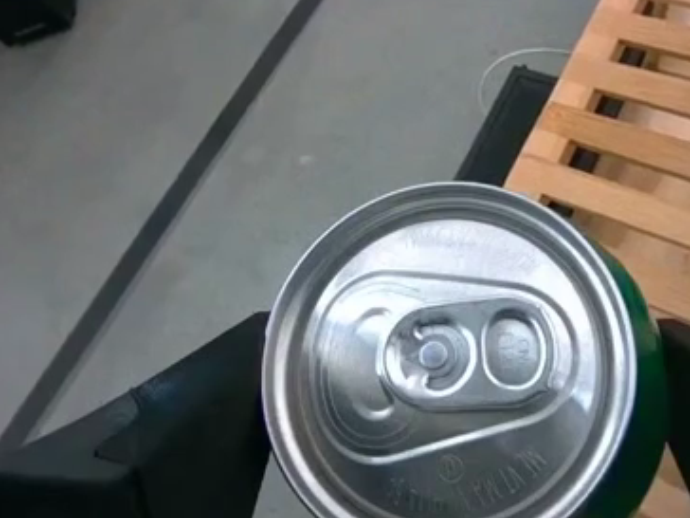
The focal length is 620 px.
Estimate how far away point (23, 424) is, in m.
1.452
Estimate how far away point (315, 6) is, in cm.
174.9
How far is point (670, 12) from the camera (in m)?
0.279
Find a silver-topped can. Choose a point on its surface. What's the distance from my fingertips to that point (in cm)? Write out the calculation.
Where the fingertips would meet: pixel (467, 343), depth ≈ 11.0 cm
Silver-topped can: pixel (467, 391), depth ≈ 8.4 cm
Ahead = object depth - fingertip depth = 8.4 - 11.0 = -2.6 cm
Right of the fingertips ≈ -0.2 cm
Down from the fingertips ≈ 0.2 cm
Distance = √(ahead² + right² + down²) = √((-2.6)² + (-0.2)² + 0.2²) = 2.6 cm
